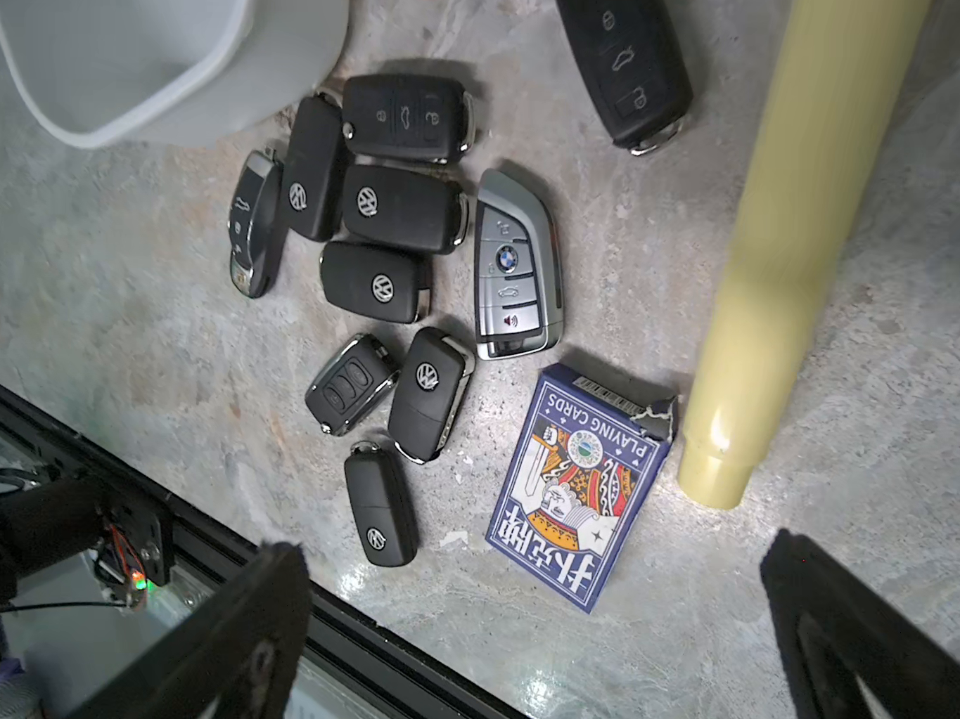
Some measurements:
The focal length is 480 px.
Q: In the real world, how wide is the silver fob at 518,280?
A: roughly 3.9 centimeters
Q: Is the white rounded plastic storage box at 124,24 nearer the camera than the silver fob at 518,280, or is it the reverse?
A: the silver fob
